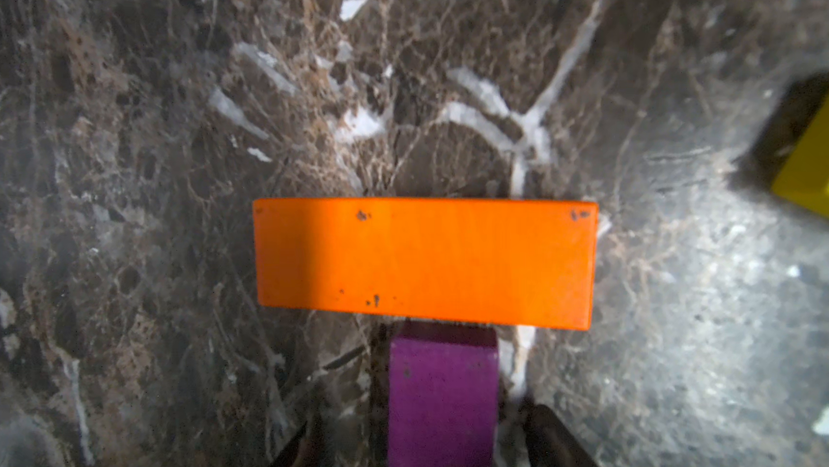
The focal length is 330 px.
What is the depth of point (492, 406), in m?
0.08
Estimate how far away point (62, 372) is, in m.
0.13
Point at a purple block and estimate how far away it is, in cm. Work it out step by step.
Location: (442, 358)
Opposite edges: (388, 427), (494, 430)
Apparent size = √((494 − 388)² + (430 − 427)²) = 106 px
Real size ≈ 2.8 cm
Depth = focal length × real size / apparent size = 330 × 2.8 / 106 = 8.7 cm
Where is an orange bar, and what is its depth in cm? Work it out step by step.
Location: (451, 259)
Opposite edges: (255, 248), (594, 266)
Apparent size = √((594 − 255)² + (266 − 248)²) = 339 px
Real size ≈ 8.8 cm
Depth = focal length × real size / apparent size = 330 × 8.8 / 339 = 8.6 cm
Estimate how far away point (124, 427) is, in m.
0.13
